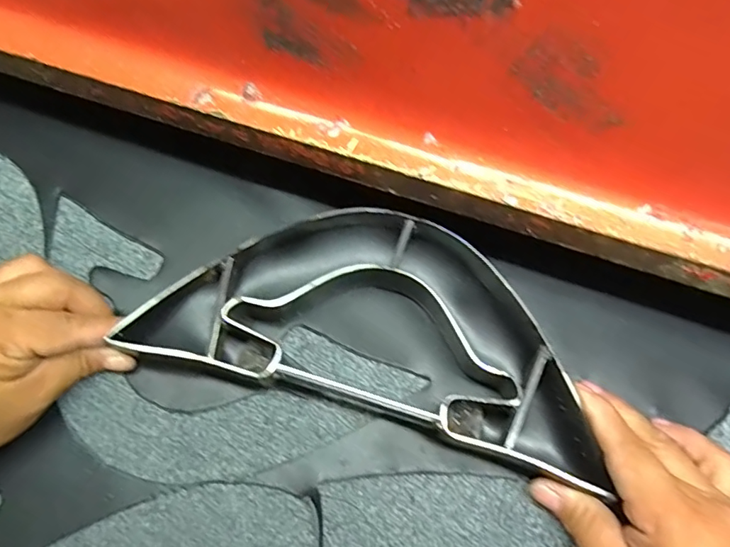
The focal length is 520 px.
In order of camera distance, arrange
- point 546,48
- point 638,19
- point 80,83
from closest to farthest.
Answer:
point 638,19 < point 546,48 < point 80,83

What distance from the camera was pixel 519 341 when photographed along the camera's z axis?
31.2 cm

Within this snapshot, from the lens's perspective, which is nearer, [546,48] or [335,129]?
[546,48]

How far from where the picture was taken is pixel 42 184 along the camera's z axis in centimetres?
35.9

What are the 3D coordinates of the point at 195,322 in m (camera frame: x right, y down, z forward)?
(-0.102, 0.030, 0.314)

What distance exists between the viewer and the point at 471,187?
28.5cm

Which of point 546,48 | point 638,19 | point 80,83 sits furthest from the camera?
point 80,83

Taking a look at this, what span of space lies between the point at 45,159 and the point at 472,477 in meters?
0.366

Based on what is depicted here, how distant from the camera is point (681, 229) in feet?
0.896

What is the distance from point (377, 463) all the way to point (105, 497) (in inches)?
5.79

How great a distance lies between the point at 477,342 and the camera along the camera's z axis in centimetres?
30.4

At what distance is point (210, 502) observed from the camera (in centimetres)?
28.0

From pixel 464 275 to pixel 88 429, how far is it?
0.238 metres

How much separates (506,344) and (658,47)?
0.171 m

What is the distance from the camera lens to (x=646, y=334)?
32.2cm

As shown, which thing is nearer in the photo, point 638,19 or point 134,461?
point 638,19

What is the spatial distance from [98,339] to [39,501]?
9.1 centimetres

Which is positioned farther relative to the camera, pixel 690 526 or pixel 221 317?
pixel 221 317

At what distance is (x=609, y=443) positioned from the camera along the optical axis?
9.92 inches

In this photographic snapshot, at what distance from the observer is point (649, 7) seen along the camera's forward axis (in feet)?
0.615

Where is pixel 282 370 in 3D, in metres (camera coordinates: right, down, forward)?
(-0.044, 0.052, 0.278)

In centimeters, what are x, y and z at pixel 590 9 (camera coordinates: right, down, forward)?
(8.5, -9.9, 19.6)

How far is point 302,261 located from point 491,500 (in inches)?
6.93
